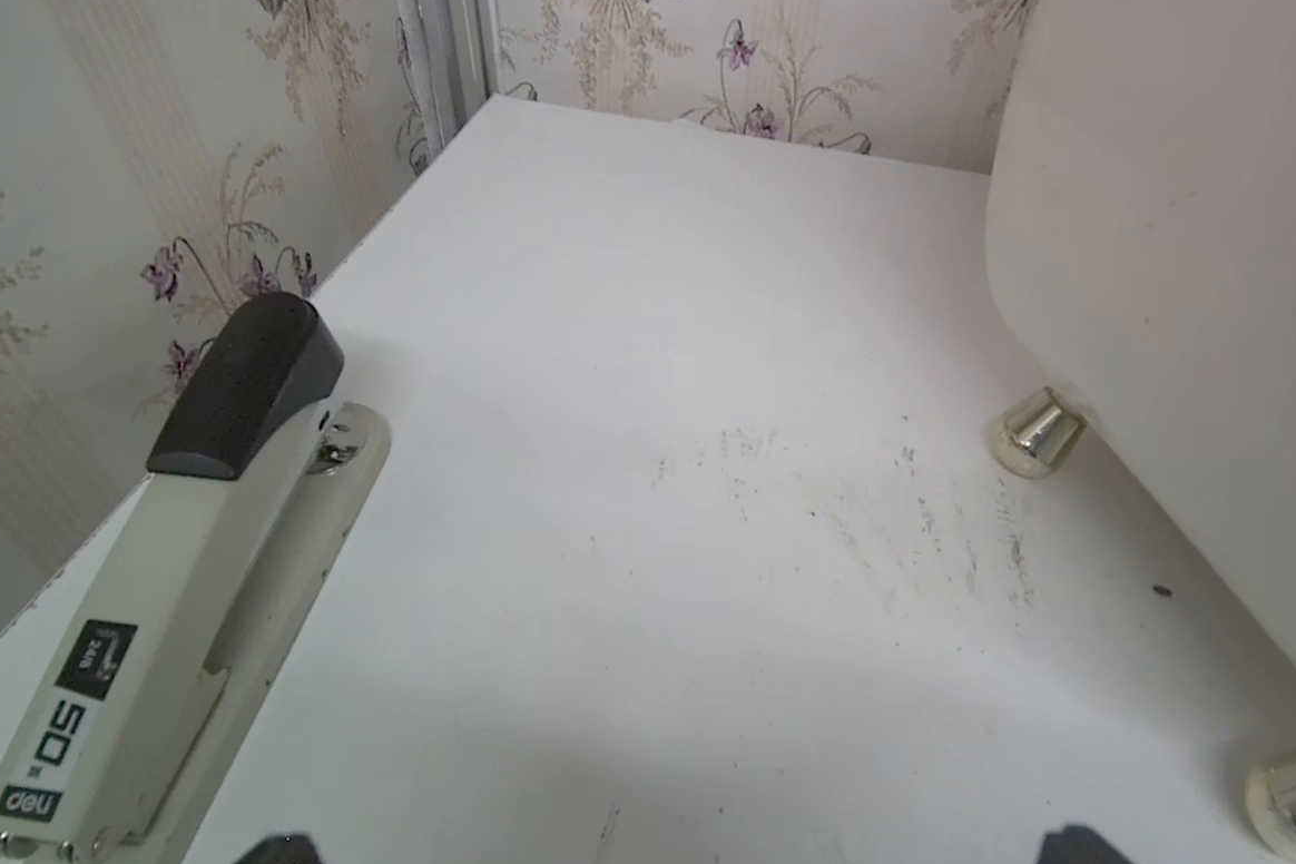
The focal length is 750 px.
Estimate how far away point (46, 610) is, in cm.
22.4
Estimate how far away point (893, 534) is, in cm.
25.5
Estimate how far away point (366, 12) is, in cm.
40.6
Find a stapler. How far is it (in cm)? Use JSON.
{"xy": [267, 461], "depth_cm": 20.9}
